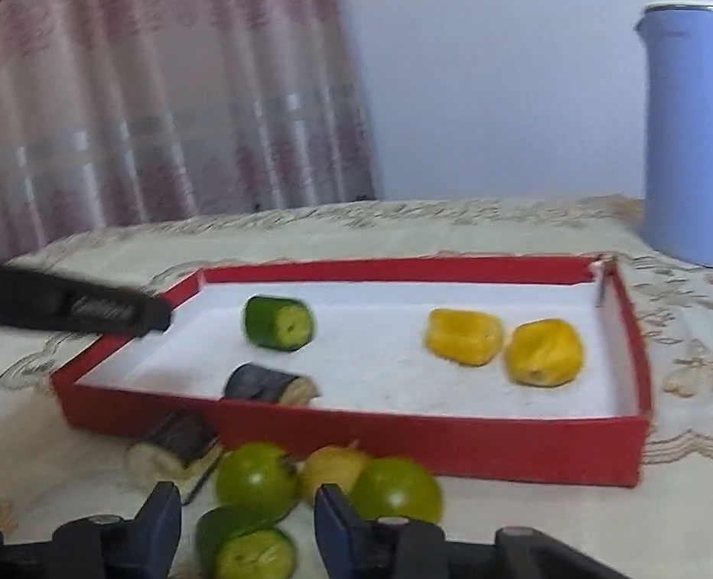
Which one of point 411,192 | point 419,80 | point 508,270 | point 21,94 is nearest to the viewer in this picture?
point 508,270

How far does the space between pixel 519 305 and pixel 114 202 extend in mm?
957

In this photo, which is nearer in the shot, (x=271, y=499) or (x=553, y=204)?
(x=271, y=499)

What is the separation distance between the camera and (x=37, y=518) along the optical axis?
22.0 cm

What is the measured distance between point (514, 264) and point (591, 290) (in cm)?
5.7

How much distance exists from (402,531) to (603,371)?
243mm

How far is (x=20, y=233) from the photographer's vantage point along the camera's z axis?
0.984 meters

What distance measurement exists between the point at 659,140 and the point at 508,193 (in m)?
0.850

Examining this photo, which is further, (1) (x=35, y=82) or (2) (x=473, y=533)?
(1) (x=35, y=82)

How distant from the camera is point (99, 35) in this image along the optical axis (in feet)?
3.383

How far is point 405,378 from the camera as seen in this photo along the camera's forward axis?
0.316 metres

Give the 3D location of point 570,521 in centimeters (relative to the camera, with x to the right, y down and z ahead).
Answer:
(8.7, 8.6, 19.9)

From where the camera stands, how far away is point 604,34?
1022mm

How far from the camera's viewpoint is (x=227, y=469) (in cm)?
21.3

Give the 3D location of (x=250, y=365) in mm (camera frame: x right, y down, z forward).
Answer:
(-51, 37, 272)

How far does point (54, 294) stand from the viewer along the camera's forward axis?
15.2 centimetres

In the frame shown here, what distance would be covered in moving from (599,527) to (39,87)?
1.141m

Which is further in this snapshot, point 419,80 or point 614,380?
point 419,80

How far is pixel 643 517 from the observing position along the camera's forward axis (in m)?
0.193

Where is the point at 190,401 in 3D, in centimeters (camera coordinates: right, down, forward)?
(-7.8, 5.3, 25.7)

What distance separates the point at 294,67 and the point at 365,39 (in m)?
0.201

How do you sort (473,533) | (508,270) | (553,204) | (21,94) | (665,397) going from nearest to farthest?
1. (473,533)
2. (665,397)
3. (508,270)
4. (553,204)
5. (21,94)

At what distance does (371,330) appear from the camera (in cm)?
37.8
